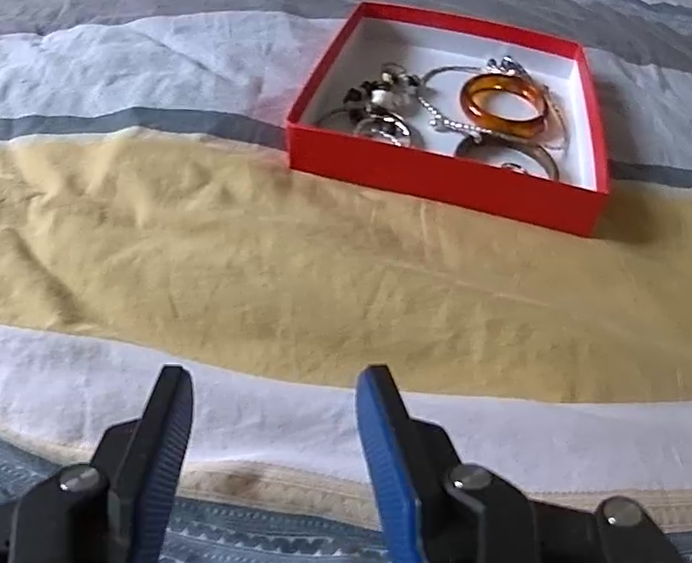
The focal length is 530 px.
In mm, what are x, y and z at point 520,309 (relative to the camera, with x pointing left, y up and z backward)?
(-93, -16, -267)

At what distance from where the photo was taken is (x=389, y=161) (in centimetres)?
30.8

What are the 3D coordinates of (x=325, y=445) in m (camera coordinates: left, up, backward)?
(0.007, -0.069, -0.214)

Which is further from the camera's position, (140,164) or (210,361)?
(140,164)

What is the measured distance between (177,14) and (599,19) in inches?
19.48

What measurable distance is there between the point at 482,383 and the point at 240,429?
11.4cm

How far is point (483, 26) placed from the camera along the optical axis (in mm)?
414

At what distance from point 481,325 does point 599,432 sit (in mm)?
82

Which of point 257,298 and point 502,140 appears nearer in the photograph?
point 257,298

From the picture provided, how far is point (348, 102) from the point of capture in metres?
0.374

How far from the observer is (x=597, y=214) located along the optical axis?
0.294 m

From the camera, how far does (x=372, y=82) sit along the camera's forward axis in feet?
1.296

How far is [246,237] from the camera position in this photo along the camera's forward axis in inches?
11.20

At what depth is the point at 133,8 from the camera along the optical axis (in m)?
0.484

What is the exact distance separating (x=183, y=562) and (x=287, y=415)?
78mm

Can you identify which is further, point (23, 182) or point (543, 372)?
point (23, 182)

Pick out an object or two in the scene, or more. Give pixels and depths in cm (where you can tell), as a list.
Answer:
- jewelry (452, 112): 38.4 cm
- bed (197, 213): 29.4 cm
- amber bangle (507, 102)
- shallow red box (439, 179): 30.6 cm

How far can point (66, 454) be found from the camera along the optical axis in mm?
198
